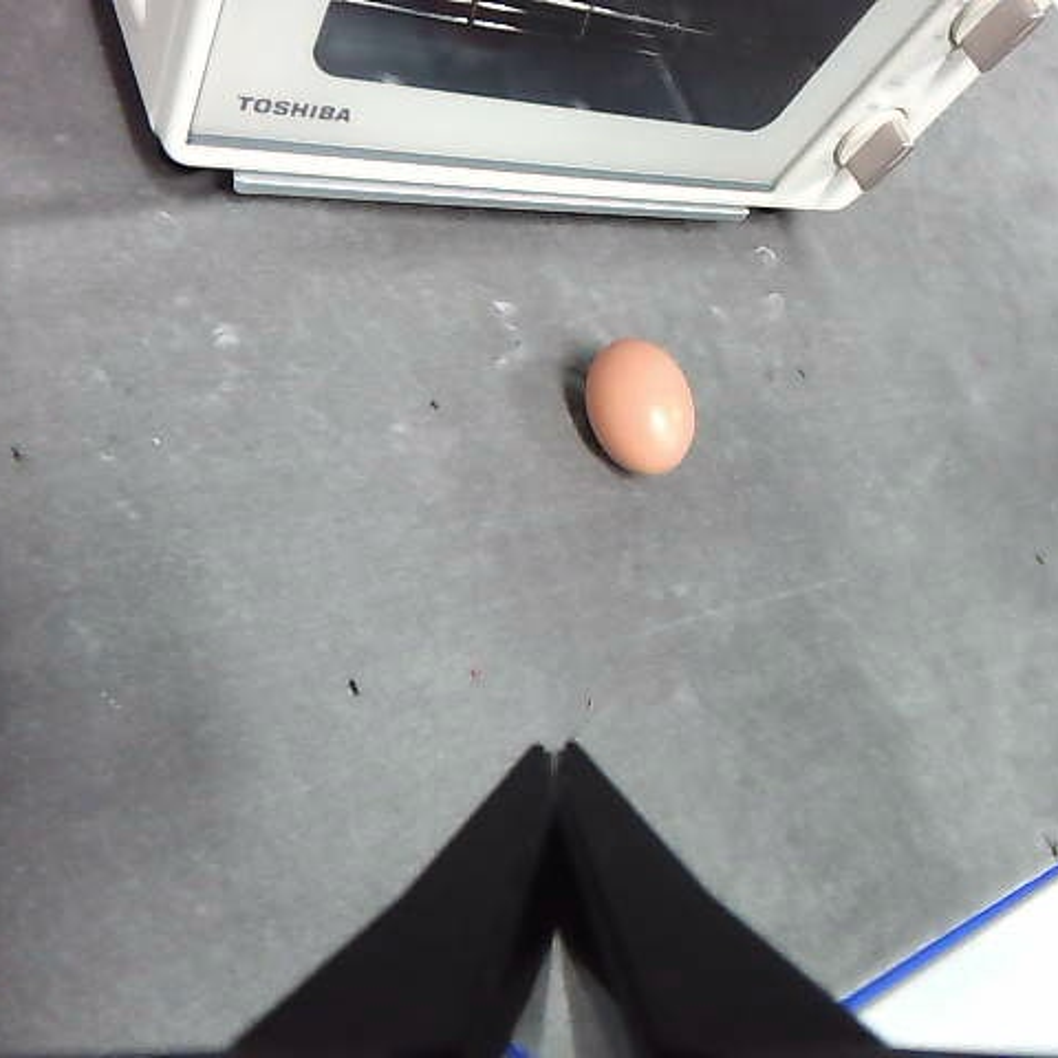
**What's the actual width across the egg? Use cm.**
4.5 centimetres.

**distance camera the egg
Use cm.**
40.1 centimetres.

